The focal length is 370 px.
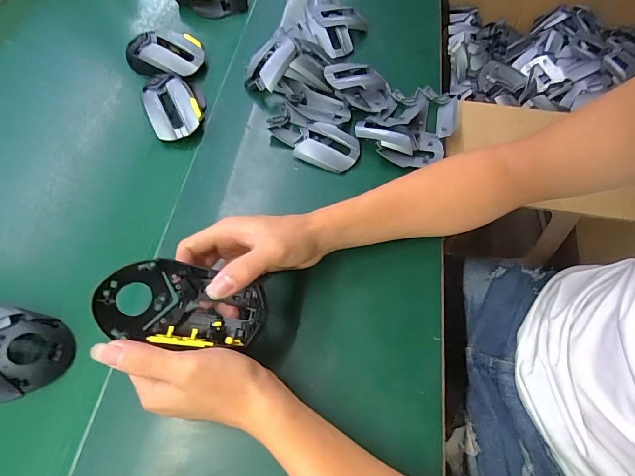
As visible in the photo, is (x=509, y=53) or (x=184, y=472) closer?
(x=184, y=472)

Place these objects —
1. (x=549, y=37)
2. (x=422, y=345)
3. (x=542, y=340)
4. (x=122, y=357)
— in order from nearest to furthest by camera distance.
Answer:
(x=122, y=357) < (x=422, y=345) < (x=542, y=340) < (x=549, y=37)

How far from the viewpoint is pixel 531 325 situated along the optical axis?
43.0cm

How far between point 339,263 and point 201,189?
0.18 metres

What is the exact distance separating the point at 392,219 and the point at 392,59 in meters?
0.35

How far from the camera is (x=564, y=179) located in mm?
317

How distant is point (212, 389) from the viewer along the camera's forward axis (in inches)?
10.41

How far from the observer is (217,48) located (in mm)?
614

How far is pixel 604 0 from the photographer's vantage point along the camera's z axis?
65.7 centimetres

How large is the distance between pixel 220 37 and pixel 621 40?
71.9cm

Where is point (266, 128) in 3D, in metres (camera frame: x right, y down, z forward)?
(-0.061, -0.134, 0.468)

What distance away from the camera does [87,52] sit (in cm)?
102.4

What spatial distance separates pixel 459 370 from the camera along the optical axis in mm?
509

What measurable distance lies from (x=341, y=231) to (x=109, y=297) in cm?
19.0

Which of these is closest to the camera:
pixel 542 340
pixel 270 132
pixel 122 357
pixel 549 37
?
pixel 122 357

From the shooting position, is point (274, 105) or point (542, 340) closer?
point (542, 340)

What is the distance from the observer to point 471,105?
0.53 meters

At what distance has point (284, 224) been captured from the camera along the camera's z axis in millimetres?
328

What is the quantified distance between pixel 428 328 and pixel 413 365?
0.134ft

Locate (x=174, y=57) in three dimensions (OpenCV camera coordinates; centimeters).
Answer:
(-18.9, -24.2, 52.2)

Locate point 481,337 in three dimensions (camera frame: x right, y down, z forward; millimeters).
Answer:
(221, 133, 483)

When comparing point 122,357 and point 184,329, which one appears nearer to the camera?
point 122,357

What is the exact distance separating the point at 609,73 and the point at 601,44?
74mm
